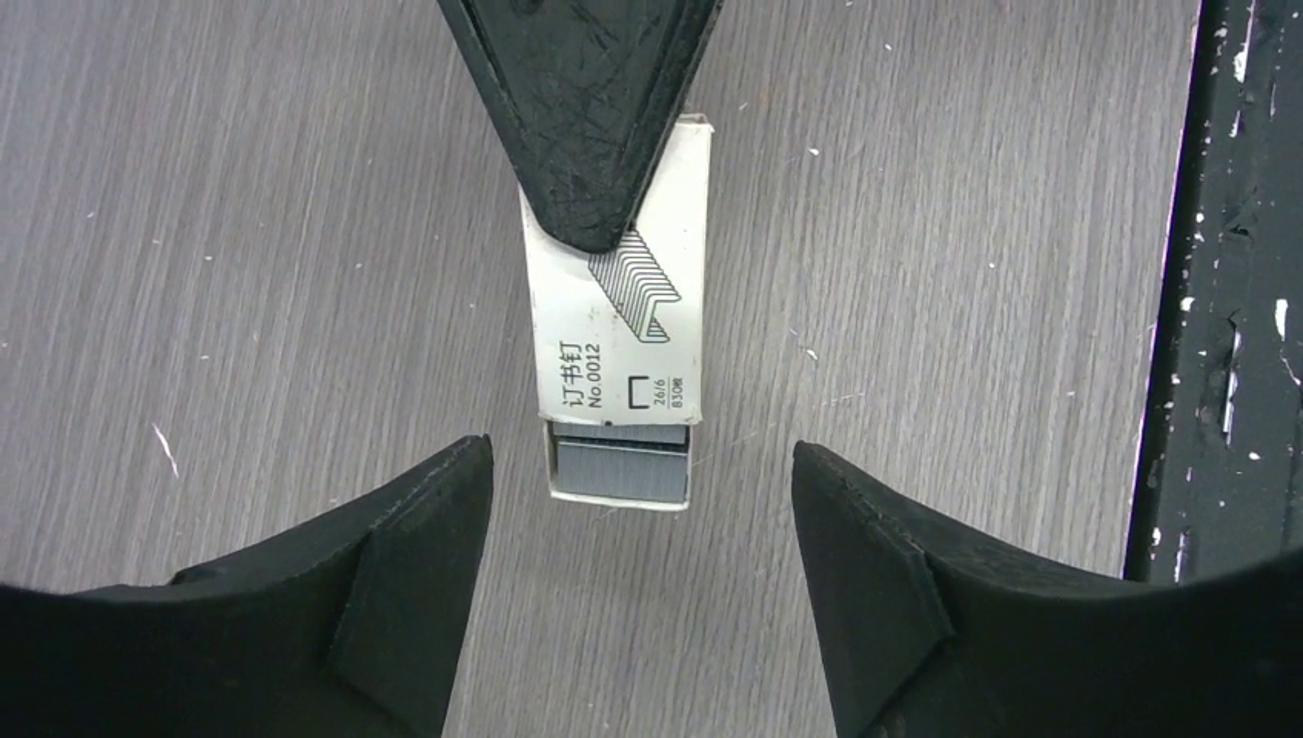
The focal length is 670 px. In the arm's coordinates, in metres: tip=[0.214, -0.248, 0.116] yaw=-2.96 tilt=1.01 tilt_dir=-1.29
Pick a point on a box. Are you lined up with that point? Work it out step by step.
Box: at (618, 308)
Spot straight below the gripper: (640, 452)
Error right in the picture ≈ 0.003 m
Error up in the picture ≈ 0.024 m
Picture right, in the arm's axes = (cos(yaw), sin(yaw)) = (cos(-2.96), sin(-2.96)) = (-0.984, -0.181)
Picture up, in the arm's axes = (-sin(yaw), cos(yaw)) = (0.181, -0.984)
Move = error right * picture right + error up * picture up = 0.003 * (-0.984, -0.181) + 0.024 * (0.181, -0.984) = (0.001, -0.024) m
Goal = tip + move = (0.214, -0.248) + (0.001, -0.024) = (0.215, -0.272) m
Length of the move = sqrt(0.001^2 + (-0.024)^2) = 0.024 m
Lined up (within 0.02 m)? 0.024 >= 0.02, so no
